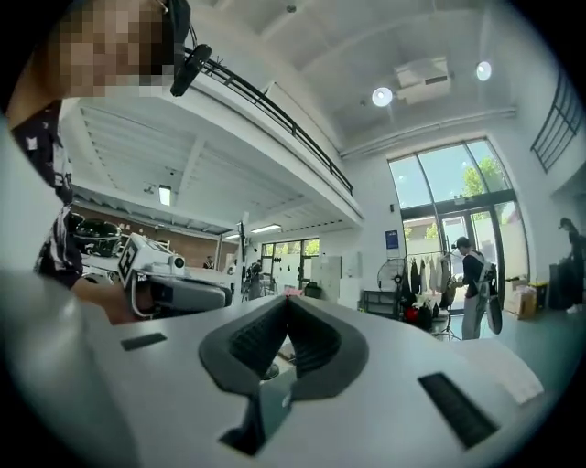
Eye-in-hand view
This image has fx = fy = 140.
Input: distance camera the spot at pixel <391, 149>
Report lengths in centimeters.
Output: around 340.2 cm
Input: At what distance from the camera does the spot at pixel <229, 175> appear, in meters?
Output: around 2.124 m
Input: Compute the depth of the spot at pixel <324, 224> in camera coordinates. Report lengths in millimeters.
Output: around 4500 mm
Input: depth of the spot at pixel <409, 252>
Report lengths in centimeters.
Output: around 286.0 cm
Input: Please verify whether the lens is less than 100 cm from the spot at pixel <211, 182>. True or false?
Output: false
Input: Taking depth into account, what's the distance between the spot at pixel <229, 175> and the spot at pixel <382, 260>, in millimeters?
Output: around 3866 mm
